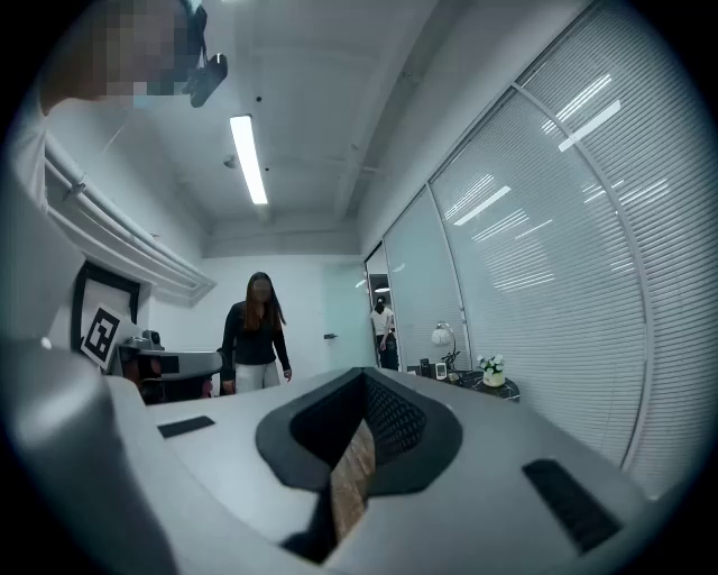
(1) camera to the point at (457,206) distance pls
Answer in m.
Solution: 1.17
(2) Where in the image can you see any table?
Solution: (506,391)
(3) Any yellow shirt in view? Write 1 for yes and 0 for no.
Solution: 0
